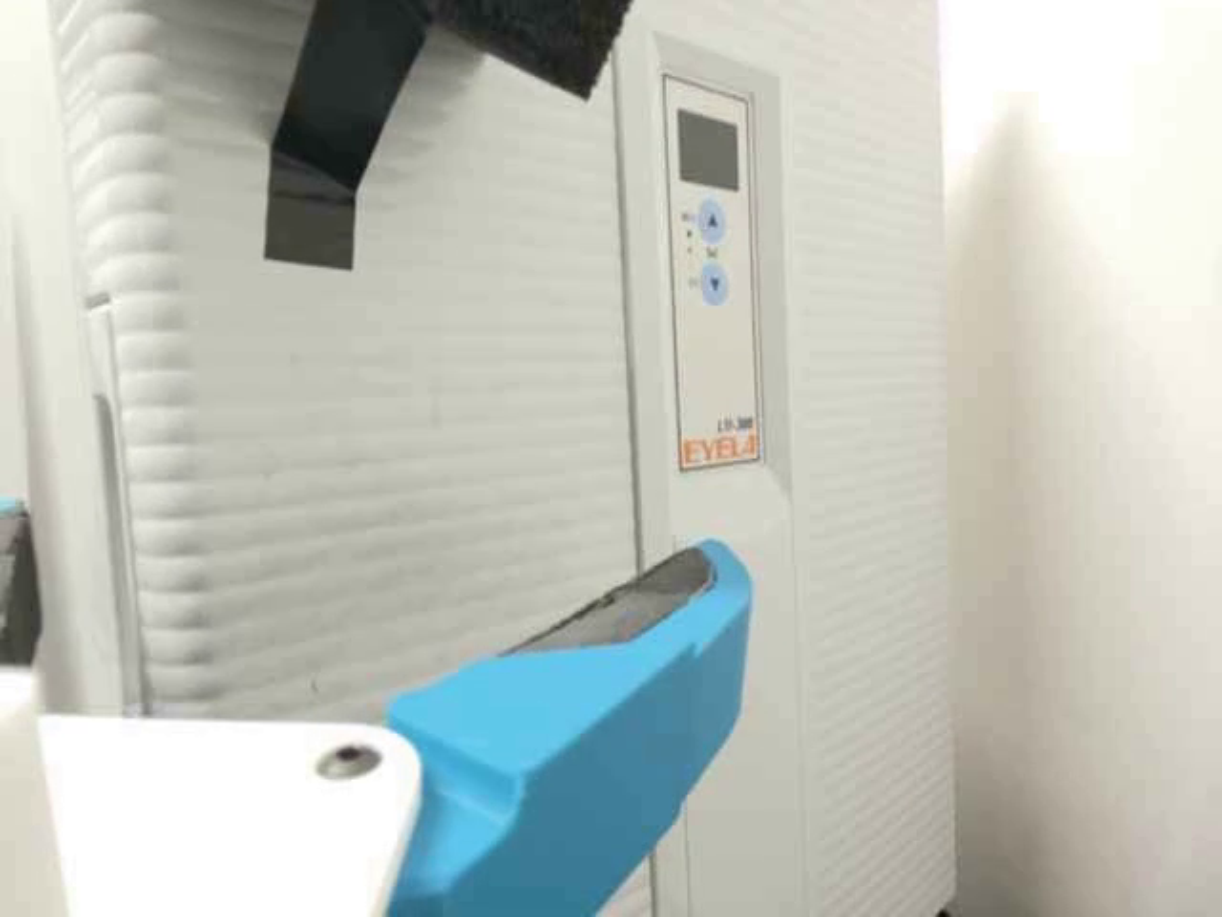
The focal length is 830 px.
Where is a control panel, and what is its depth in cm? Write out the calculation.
Position in the image: (718, 363)
Opposite edges: (707, 87), (721, 465)
Size in the image = √((721 - 707)² + (465 - 87)²) = 378 px
Physical size ≈ 10.4 cm
Depth = focal length · physical size / size in the image = 830 · 10.4 / 378 = 22.8 cm
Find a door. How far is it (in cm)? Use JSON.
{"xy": [422, 440], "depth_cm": 18.1}
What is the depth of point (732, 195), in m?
0.236
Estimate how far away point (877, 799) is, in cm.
30.0
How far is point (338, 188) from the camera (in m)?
0.168
